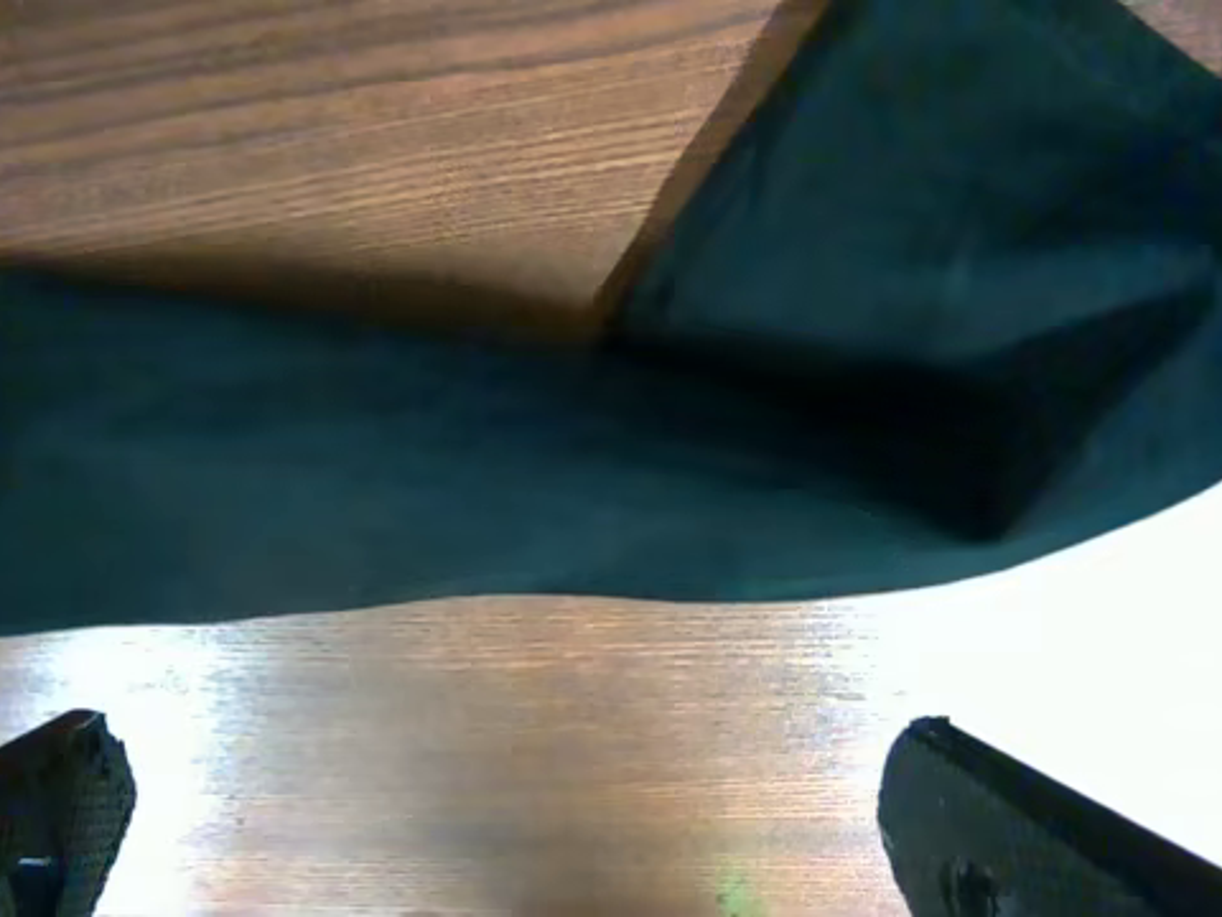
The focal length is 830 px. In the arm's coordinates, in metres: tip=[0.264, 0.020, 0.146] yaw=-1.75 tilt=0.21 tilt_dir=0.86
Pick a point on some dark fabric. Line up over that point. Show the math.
Dark fabric: pixel (966, 340)
Where the gripper would land: (595, 441)
Error right in the picture ≈ 0.083 m
Error up in the picture ≈ 0.029 m
Picture right, in the arm's axes = (cos(yaw), sin(yaw)) = (cos(-1.75), sin(-1.75)) = (-0.178, -0.984)
Picture up, in the arm's axes = (-sin(yaw), cos(yaw)) = (0.984, -0.178)
Move = error right * picture right + error up * picture up = 0.083 * (-0.178, -0.984) + 0.029 * (0.984, -0.178) = (0.014, -0.087) m
Target = tip + move = (0.264, 0.020) + (0.014, -0.087) = (0.278, -0.067) m
Length of the move = sqrt(0.014^2 + (-0.087)^2) = 0.088 m
Already lined up (within 0.02 m)? 0.088 >= 0.02, so no
